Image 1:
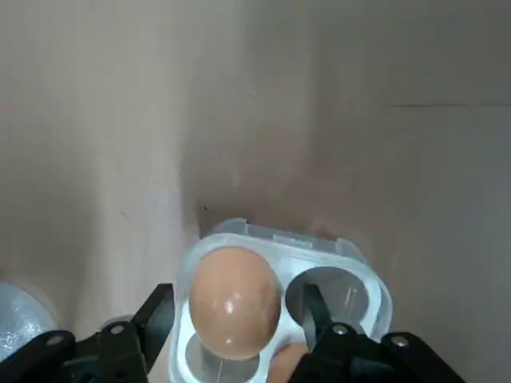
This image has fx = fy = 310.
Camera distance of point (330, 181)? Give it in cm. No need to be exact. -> 17 cm
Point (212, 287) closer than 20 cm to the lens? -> yep
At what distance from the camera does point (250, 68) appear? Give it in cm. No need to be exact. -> 16 cm
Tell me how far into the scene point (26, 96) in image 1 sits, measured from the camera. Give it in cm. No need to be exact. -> 18 cm
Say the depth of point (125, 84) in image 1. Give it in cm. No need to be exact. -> 17 cm
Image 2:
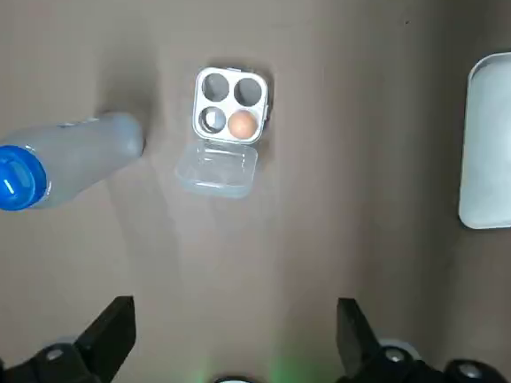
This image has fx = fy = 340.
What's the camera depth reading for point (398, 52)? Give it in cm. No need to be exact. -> 49 cm
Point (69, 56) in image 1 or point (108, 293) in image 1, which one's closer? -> point (69, 56) in image 1
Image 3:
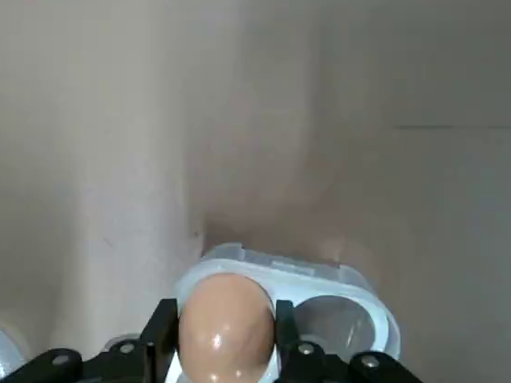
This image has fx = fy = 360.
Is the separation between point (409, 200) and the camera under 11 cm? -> nope
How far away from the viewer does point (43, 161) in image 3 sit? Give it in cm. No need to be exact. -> 19 cm
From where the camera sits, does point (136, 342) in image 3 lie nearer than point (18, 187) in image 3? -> yep
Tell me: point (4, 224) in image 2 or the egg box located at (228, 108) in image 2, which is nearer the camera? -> the egg box located at (228, 108) in image 2
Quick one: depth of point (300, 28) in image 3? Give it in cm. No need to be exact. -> 17 cm
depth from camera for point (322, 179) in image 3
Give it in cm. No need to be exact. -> 18 cm
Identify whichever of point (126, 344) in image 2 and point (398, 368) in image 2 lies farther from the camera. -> point (126, 344) in image 2
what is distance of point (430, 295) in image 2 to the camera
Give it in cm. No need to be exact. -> 60 cm
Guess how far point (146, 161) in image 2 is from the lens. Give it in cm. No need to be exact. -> 56 cm
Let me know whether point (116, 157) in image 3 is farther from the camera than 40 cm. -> nope
